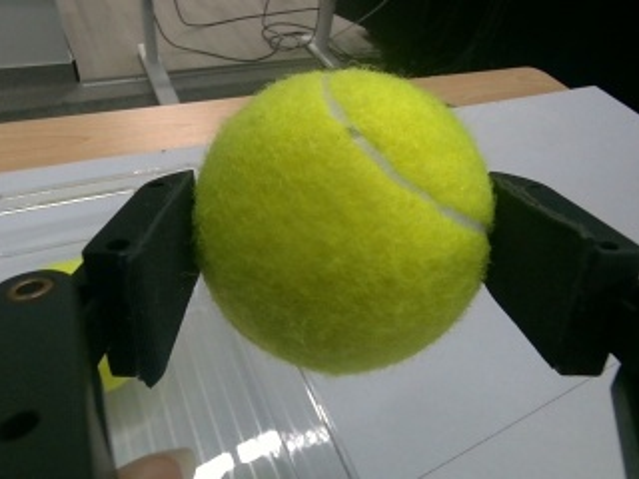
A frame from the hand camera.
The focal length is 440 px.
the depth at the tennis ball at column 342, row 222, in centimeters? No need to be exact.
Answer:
The tennis ball at column 342, row 222 appears at a camera distance of 8 cm.
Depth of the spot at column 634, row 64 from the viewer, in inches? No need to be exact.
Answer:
The spot at column 634, row 64 sits 45 in from the camera.
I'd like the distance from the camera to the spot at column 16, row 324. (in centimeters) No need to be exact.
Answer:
From the lens, the spot at column 16, row 324 is about 6 cm away.
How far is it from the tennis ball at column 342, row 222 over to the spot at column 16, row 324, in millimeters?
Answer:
Going straight from the tennis ball at column 342, row 222 to the spot at column 16, row 324 covers 55 mm.
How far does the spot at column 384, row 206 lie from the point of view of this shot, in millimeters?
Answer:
From the viewpoint of this photo, the spot at column 384, row 206 is 81 mm away.
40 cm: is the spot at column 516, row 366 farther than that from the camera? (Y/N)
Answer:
N
